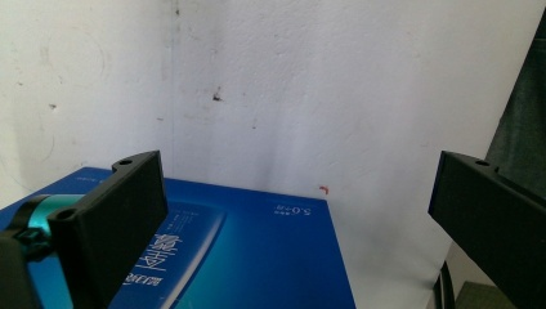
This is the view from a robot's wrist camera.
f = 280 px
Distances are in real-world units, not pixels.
d(pixel (446,245), pixel (321,143))	0.178 meters
pixel (398,234)/pixel (179,277) farther from lens	pixel (398,234)
pixel (493,67) / pixel (179,277) distance	0.291 meters
camera-nearest of pixel (124,26) and pixel (53,140)	pixel (124,26)
pixel (321,143) range from camera	0.261 meters
